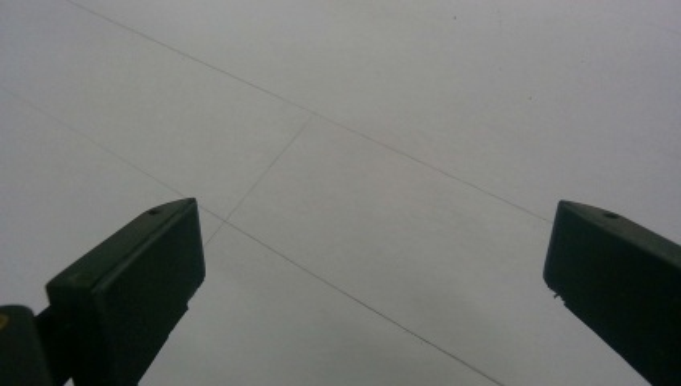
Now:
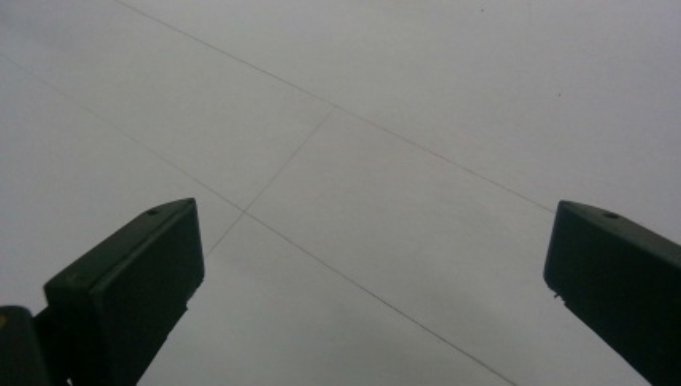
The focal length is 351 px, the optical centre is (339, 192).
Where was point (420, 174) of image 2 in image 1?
[401, 179]
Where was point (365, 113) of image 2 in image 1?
[345, 119]
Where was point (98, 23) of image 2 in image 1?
[70, 32]
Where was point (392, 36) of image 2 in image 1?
[371, 43]
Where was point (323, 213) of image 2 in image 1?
[305, 220]
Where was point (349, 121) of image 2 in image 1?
[330, 127]
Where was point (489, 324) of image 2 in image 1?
[473, 326]
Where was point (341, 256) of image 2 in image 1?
[324, 263]
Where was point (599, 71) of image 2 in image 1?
[571, 76]
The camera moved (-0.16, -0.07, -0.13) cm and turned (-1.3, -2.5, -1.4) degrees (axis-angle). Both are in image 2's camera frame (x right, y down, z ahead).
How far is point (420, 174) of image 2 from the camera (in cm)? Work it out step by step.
Match in image 1: (401, 179)
Lens distortion: small
Corrected for the turn = (401, 179) rotated by (1.3, 2.5, 1.4) degrees = (417, 173)
Disparity in x = 417 − 420 = -3 px, too small to triangulate
Estimated depth ≈ 20.7 cm
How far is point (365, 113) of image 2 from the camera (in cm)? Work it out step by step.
Match in image 1: (345, 119)
Lens distortion: small
Corrected for the turn = (345, 119) rotated by (1.3, 2.5, 1.4) degrees = (362, 111)
Disparity in x = 362 − 365 = -3 px, too small to triangulate
Estimated depth ≈ 23.0 cm
